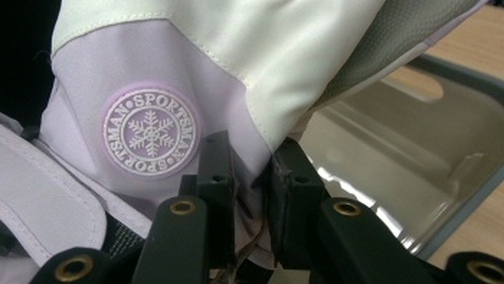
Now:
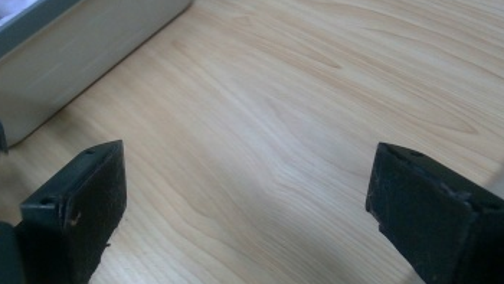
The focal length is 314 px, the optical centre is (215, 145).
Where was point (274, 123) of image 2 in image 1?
out of view
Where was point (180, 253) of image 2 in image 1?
out of view
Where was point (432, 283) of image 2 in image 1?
on the gripper
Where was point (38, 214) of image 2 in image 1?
on the gripper
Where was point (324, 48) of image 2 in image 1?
out of view
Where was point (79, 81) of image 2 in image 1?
out of view
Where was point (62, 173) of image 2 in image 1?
on the gripper
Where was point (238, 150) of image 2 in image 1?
out of view
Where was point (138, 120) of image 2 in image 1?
out of view
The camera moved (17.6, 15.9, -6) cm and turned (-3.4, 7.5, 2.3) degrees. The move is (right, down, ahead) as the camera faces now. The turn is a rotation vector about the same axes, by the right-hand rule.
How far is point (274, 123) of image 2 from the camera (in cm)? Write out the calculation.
Match in image 1: out of view, so can't triangulate
Depth ≈ 23.3 cm
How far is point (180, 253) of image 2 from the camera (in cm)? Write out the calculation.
Match in image 1: out of view, so can't triangulate
Depth ≈ 20.0 cm
